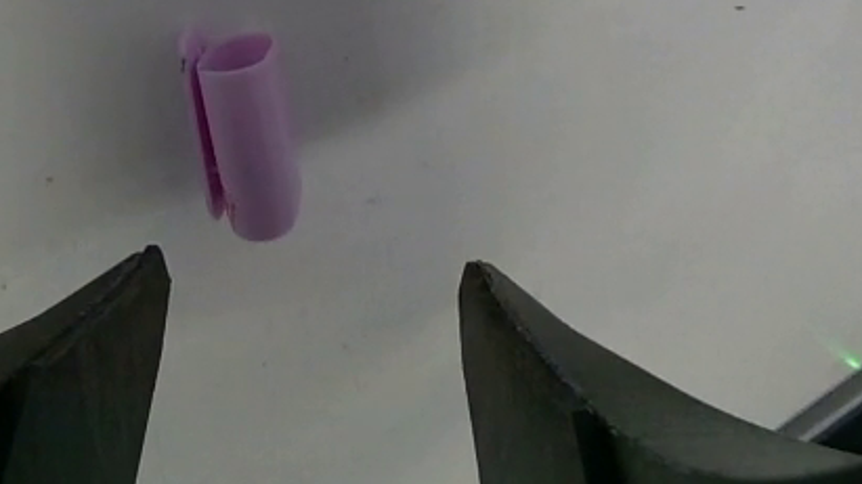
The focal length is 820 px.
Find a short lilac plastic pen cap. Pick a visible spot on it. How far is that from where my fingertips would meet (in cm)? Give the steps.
Where the fingertips would meet: pixel (312, 277), depth: about 14.9 cm
Short lilac plastic pen cap: pixel (233, 74), depth: about 15.7 cm
Ahead = object depth - fingertip depth = 15.7 - 14.9 = 0.8 cm
Right of the fingertips: about -1.5 cm
Down from the fingertips: about -3.8 cm
Total distance = sqrt(ahead^2 + right^2 + down^2) = sqrt(0.8^2 + (-1.5)^2 + (-3.8)^2) = 4.2 cm
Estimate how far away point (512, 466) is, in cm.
10.4
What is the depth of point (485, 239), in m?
0.23
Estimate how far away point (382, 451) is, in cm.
24.1
